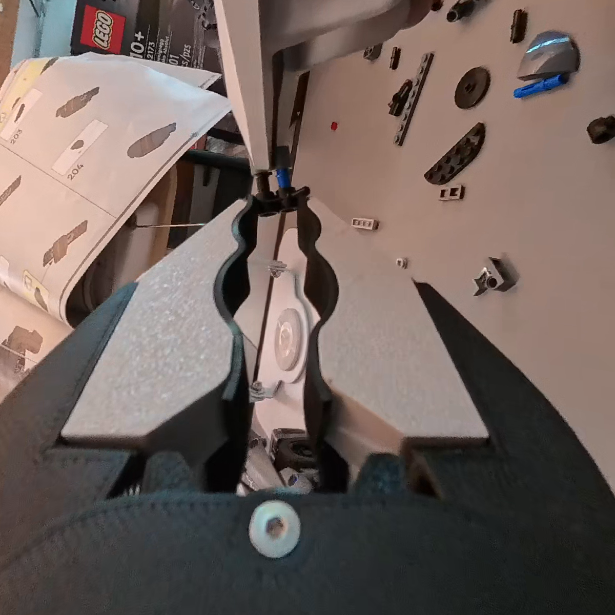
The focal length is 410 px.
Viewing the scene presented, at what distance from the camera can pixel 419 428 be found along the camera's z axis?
6.9 cm

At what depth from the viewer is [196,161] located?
124.2cm

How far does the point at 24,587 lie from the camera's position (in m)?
0.048

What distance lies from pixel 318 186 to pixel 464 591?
0.400m

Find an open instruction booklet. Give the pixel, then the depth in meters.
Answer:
(63, 177), 0.295 meters

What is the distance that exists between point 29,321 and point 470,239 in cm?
32.7

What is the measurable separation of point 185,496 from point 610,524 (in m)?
0.055

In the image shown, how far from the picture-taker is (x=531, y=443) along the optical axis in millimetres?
69

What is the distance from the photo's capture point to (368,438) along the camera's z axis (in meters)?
0.071

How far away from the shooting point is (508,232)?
0.212m

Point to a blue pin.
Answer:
(283,175)

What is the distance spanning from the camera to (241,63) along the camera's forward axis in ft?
0.387

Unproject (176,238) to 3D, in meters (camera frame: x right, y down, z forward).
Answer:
(-0.130, -0.072, 0.391)

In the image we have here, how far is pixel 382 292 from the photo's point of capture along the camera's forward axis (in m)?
0.093

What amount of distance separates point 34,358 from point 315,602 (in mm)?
329

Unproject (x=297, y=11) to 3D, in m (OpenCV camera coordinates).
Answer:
(-0.003, -0.092, 0.114)
